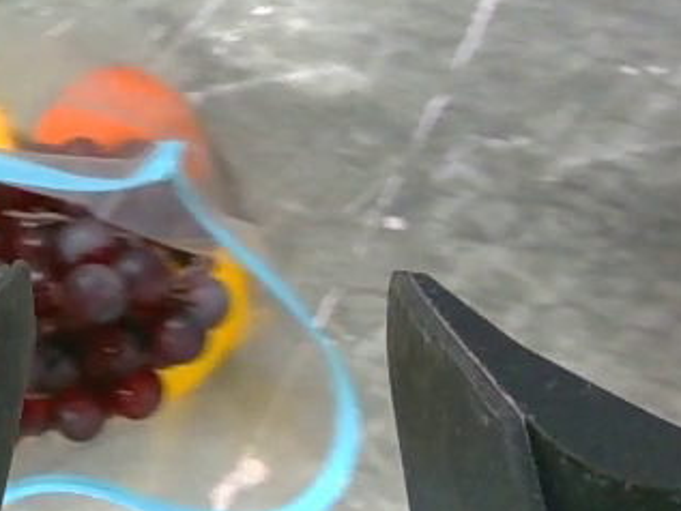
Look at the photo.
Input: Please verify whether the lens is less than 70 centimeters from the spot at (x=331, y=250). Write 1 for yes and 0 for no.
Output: 1
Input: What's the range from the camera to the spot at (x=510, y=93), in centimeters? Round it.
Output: That's 42 centimeters.
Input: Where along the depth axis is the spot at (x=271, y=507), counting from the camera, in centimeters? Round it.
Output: Approximately 41 centimeters.
